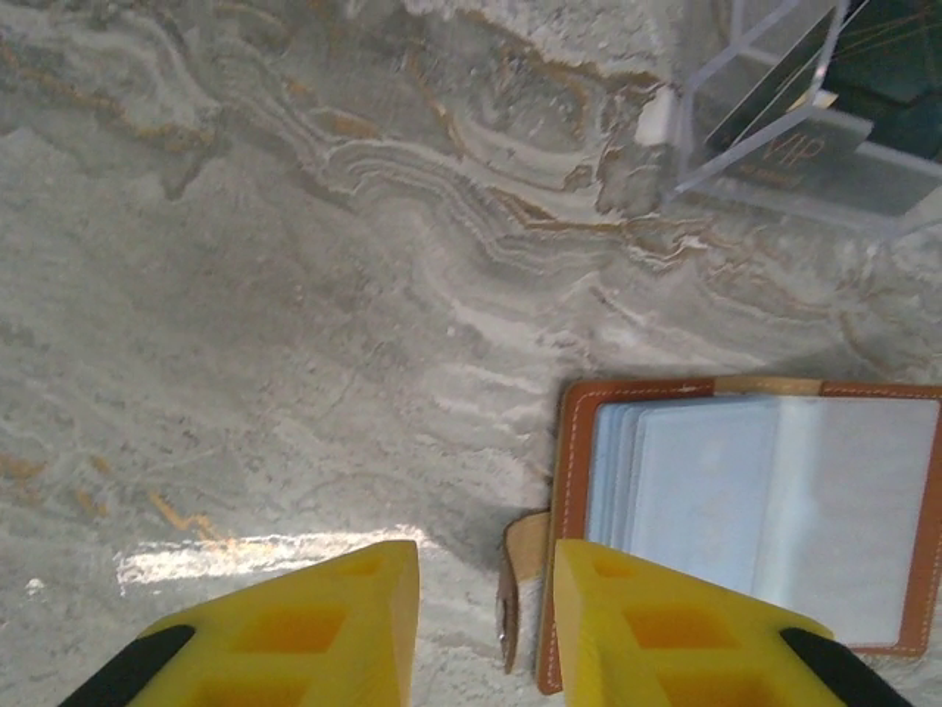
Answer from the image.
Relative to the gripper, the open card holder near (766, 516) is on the right.
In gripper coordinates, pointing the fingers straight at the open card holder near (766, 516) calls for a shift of 10 centimeters to the right and 6 centimeters down.
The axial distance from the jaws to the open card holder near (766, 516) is 9 centimeters.
